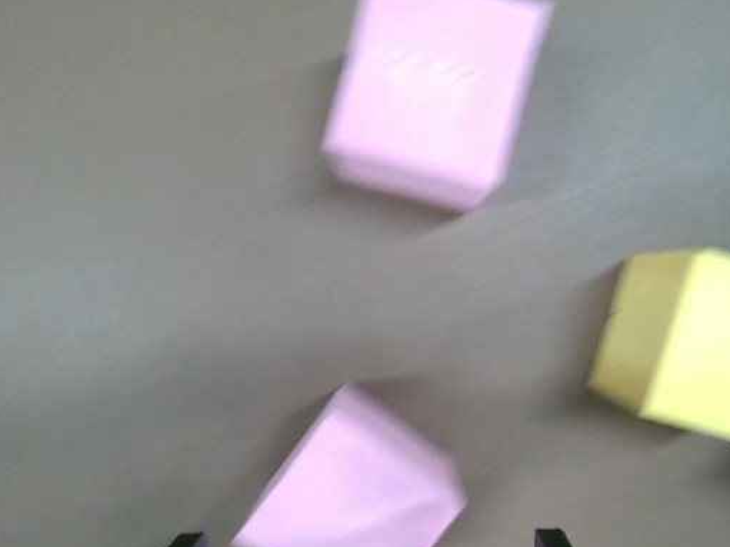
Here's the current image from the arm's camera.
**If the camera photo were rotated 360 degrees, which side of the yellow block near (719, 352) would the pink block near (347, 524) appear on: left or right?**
left

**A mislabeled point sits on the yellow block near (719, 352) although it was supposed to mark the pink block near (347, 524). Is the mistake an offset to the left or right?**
right

